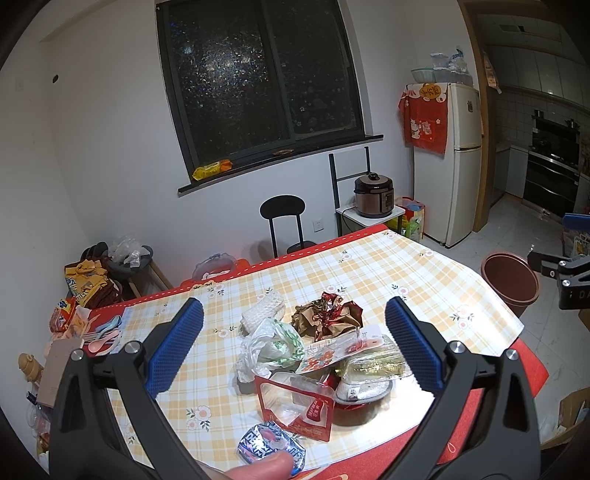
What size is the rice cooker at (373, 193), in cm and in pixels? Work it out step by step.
Actual size ≈ 30.9 cm
Edges: (373, 172), (373, 218)
Apparent size = 218 - 172 = 46 px
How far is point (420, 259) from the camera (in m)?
0.601
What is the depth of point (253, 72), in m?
1.204
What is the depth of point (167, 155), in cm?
111.9
